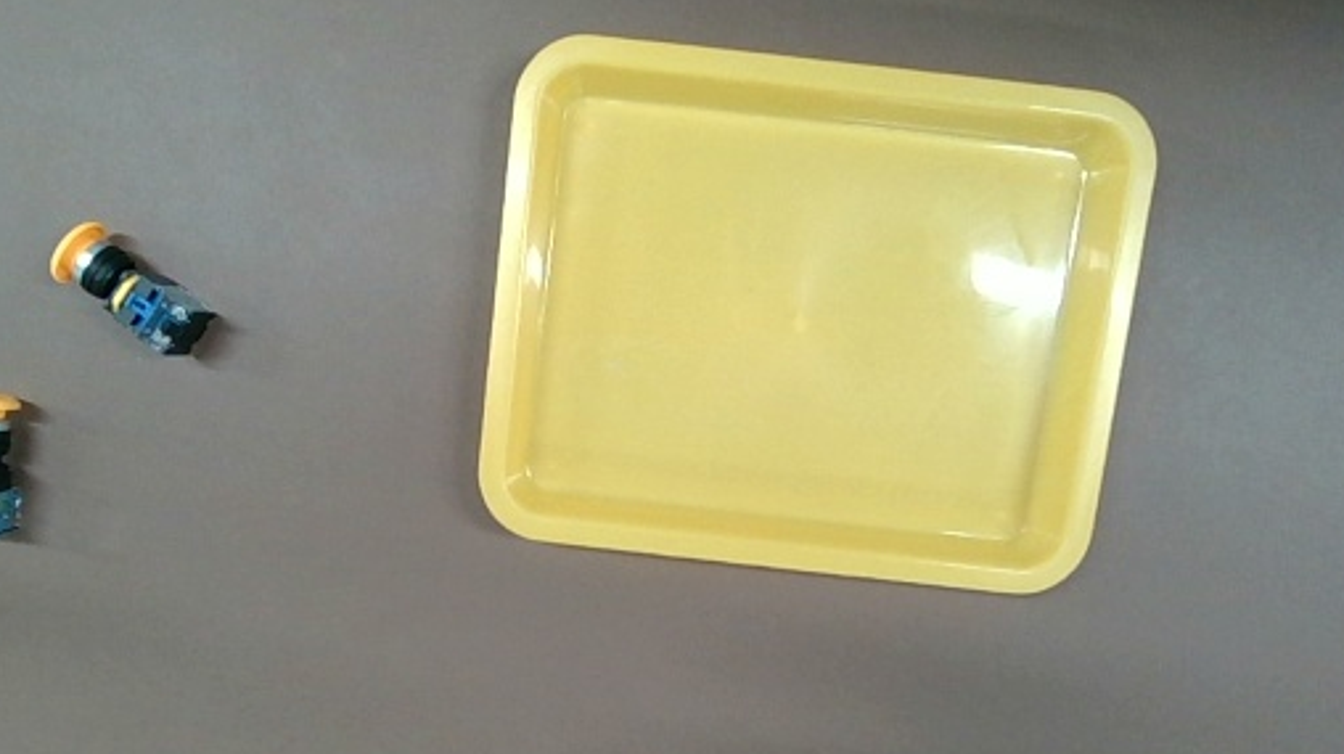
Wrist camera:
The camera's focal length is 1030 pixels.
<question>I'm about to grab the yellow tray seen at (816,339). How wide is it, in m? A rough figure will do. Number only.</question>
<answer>0.34</answer>
